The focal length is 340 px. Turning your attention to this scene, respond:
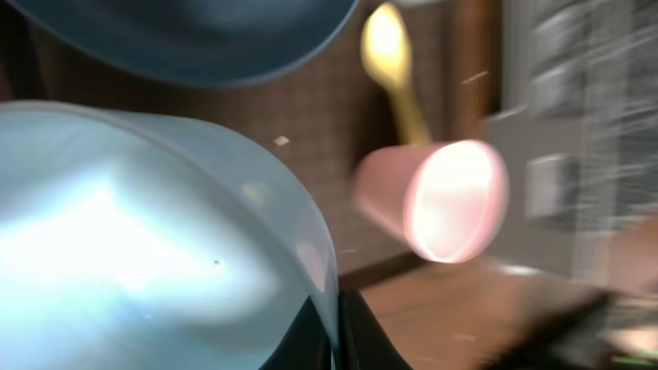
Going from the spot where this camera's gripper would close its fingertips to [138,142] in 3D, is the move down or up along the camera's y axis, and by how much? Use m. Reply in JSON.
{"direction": "up", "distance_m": 0.048}

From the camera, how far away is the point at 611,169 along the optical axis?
0.794 feet

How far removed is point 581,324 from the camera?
432mm

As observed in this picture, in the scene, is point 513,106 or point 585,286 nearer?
point 513,106

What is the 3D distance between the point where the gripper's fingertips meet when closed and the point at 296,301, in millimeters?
41

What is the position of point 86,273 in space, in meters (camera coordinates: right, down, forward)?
(-0.091, 0.033, 0.122)

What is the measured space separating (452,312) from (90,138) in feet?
1.118

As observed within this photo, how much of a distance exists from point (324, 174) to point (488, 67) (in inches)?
7.16

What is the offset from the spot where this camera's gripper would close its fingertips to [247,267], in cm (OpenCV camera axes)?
(-3.3, -0.1, 3.8)

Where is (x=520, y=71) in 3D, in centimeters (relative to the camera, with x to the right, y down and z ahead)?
(16.0, -9.6, 28.0)

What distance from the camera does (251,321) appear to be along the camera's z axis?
0.136m

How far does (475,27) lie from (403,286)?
23.5 cm

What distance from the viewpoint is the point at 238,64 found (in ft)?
0.587

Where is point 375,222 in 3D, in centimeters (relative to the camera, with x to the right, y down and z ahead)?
(3.6, 3.0, 27.6)

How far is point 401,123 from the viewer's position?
0.872 ft

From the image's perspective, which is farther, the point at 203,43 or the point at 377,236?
the point at 377,236

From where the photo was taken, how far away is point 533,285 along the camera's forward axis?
1.277ft

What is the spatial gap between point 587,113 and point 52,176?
31.6cm

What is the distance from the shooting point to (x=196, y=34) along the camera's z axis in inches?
7.55

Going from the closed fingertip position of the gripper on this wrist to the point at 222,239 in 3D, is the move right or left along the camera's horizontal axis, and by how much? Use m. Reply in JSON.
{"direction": "left", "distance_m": 0.042}

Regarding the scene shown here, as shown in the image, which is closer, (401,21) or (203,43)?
(203,43)

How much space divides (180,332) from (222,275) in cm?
2.9

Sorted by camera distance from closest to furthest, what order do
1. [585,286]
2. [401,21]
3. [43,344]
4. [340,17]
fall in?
1. [43,344]
2. [340,17]
3. [401,21]
4. [585,286]

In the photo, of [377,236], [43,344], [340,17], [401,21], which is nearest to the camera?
[43,344]

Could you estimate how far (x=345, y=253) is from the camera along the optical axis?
0.883ft

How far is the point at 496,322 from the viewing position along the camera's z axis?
1.218 ft

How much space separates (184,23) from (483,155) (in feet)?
0.622
